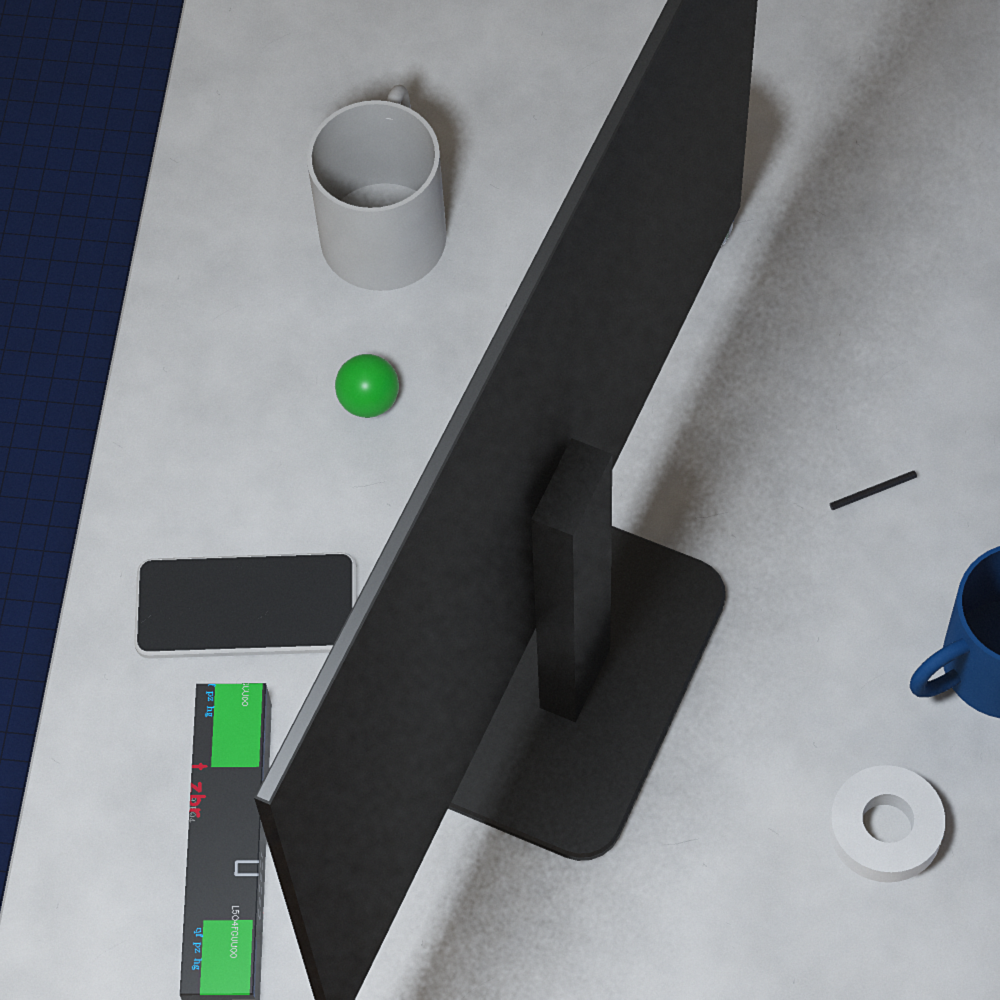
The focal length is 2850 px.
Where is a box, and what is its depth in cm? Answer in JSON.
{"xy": [226, 844], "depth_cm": 174.6}
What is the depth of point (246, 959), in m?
1.712
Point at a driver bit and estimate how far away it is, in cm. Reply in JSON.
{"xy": [873, 490], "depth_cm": 187.7}
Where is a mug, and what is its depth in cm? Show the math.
Pixel: (374, 175)
Edges: (364, 101), (394, 288)
Apparent size = sqrt((394 - 364)^2 + (288 - 101)^2) = 189 px
Physical size: about 13.1 cm
Depth = focal length * physical size / apparent size = 2850 * 13.1 / 189 = 197.5 cm
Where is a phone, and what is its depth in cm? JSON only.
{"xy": [242, 604], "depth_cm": 185.0}
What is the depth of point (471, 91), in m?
2.035
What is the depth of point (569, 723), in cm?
180.4
